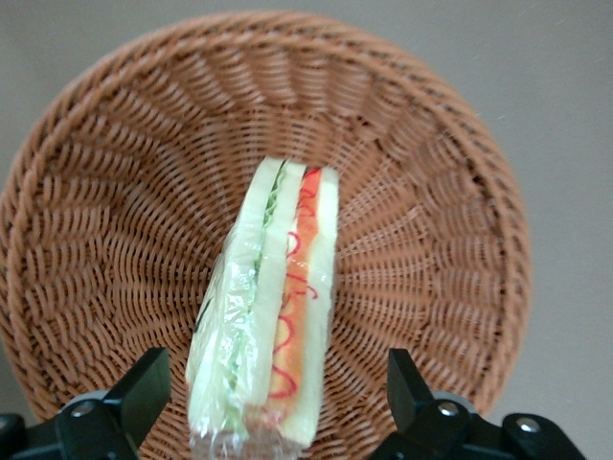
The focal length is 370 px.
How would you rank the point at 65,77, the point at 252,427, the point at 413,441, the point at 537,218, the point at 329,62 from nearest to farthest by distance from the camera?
1. the point at 413,441
2. the point at 252,427
3. the point at 329,62
4. the point at 65,77
5. the point at 537,218

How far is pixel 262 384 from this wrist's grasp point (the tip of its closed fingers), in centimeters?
2.8

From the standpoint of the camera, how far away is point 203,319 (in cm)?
17.3

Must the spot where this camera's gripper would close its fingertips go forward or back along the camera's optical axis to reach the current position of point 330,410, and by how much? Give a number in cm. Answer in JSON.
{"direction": "forward", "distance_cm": 9.5}

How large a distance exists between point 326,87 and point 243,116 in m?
0.054

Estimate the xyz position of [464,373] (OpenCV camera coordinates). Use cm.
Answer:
(9.6, 8.6, 22.9)

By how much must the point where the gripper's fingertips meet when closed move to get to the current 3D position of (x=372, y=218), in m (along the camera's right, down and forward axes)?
(0.053, -0.063, 0.079)

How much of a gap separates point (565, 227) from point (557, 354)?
93 mm

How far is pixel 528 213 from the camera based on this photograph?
253 mm

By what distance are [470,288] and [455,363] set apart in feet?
0.160

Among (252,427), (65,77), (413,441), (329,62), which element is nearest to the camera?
(413,441)

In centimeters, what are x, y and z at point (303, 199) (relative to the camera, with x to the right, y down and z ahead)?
(-0.3, -1.9, 20.2)

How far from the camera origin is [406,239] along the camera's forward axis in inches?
9.67

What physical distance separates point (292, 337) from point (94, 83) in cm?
15.6

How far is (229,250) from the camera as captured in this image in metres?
0.175

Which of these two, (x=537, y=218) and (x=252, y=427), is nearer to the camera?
(x=252, y=427)

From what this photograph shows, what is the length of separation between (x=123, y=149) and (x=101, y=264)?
0.078 metres

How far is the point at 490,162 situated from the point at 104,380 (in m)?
0.264

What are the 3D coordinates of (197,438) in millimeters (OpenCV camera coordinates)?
(-38, 69, 125)

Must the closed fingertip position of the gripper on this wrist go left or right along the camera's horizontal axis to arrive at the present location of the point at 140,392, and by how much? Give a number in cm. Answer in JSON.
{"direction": "left", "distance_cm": 4.4}

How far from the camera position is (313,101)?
0.732 feet

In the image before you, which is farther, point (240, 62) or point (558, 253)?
point (558, 253)

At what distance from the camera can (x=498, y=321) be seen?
21.7cm

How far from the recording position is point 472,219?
218 millimetres

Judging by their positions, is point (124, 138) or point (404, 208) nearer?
point (124, 138)

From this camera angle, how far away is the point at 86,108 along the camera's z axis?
0.607 ft

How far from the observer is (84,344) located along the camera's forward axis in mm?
229
